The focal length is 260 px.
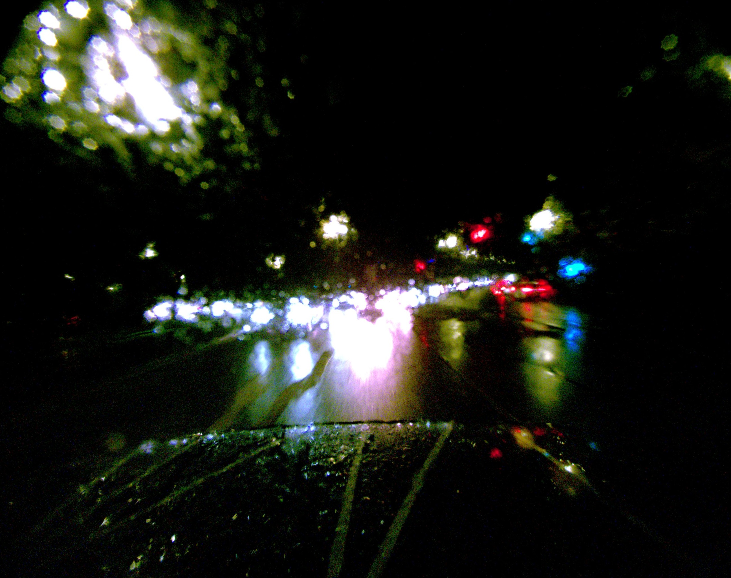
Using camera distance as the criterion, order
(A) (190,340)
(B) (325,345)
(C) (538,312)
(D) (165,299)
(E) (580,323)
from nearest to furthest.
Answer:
1. (B) (325,345)
2. (A) (190,340)
3. (E) (580,323)
4. (C) (538,312)
5. (D) (165,299)

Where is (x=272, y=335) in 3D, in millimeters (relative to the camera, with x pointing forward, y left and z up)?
(8880, 3268, -1518)

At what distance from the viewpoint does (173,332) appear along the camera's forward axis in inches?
283

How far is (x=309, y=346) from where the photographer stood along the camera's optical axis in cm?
774

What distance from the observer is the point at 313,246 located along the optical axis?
7646 cm

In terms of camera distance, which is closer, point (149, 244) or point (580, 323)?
point (149, 244)

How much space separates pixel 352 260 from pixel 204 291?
1552 inches

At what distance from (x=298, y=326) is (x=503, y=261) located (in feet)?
268

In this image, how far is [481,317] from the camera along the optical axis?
12073mm

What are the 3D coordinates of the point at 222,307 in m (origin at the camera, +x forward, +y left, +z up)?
(29.45, 16.58, -1.80)

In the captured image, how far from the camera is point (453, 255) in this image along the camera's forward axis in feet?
40.8

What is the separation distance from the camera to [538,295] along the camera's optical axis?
67.4 ft

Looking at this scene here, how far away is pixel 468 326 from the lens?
1048 centimetres

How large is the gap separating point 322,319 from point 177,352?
630 cm

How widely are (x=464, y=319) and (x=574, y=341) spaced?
1539cm

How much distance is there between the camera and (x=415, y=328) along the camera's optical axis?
426 inches

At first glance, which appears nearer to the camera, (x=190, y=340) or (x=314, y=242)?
(x=190, y=340)

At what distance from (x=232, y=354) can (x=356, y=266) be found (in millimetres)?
60193

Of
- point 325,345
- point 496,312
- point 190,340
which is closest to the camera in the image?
point 325,345

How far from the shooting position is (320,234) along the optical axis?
3084 inches

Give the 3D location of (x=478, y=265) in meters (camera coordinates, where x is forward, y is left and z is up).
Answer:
(12.14, -5.28, 1.22)

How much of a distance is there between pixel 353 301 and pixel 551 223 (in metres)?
17.6

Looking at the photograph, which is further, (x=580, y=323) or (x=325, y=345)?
(x=580, y=323)
